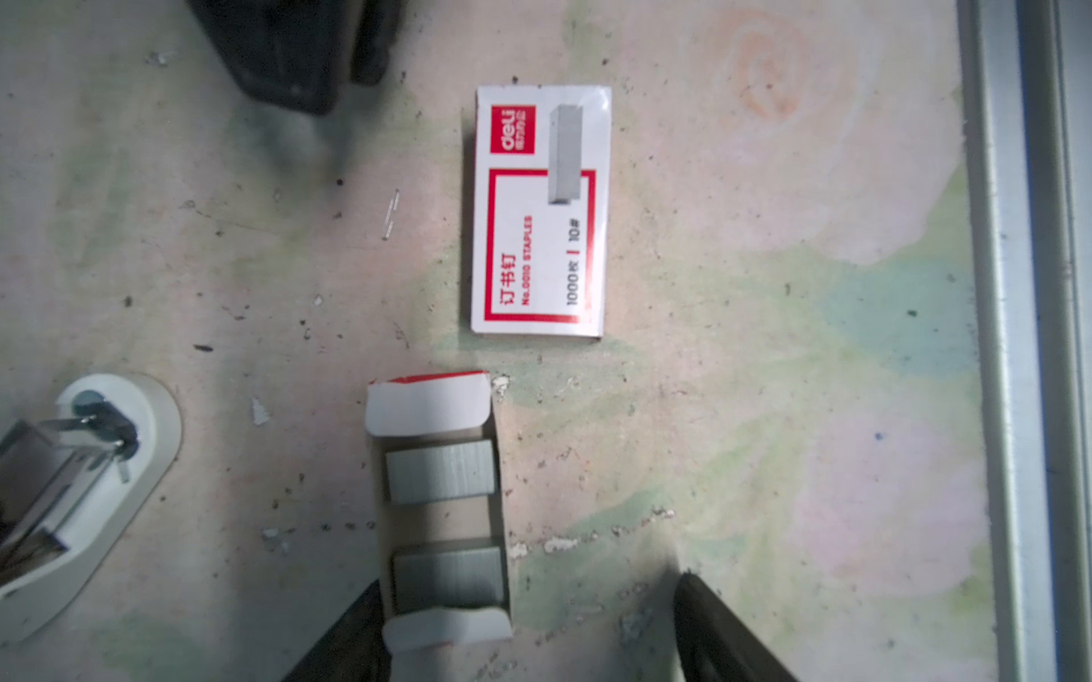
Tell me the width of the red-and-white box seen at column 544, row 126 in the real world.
3 cm.

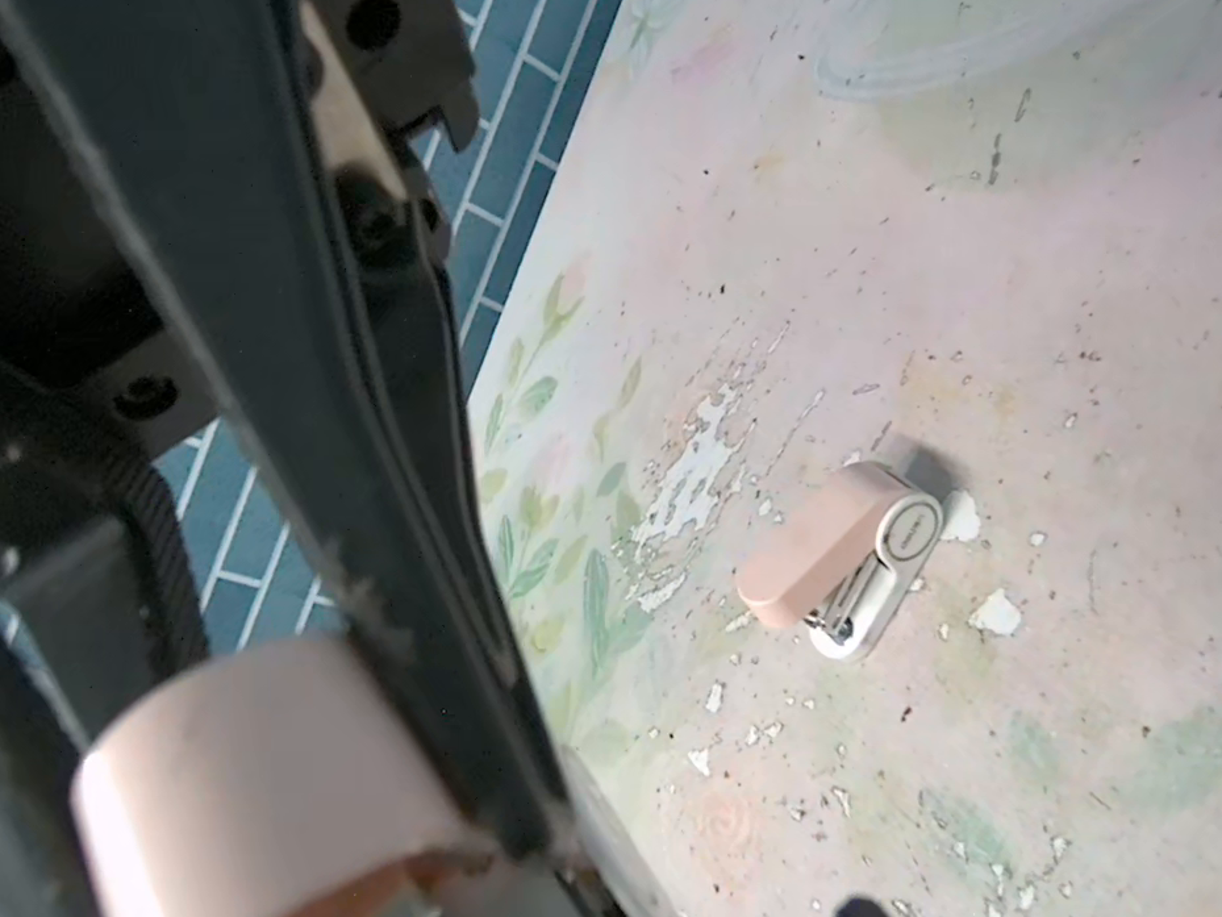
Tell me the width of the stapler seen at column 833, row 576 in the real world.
5 cm.

